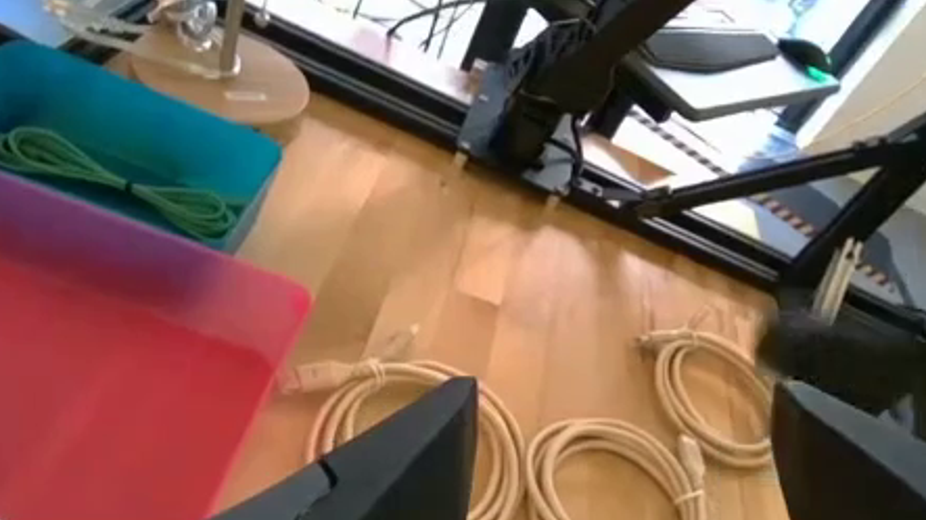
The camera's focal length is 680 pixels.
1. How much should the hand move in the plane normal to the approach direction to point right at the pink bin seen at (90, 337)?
left: 11.8 in and down: 4.4 in
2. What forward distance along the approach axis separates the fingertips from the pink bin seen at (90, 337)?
~11.0 in
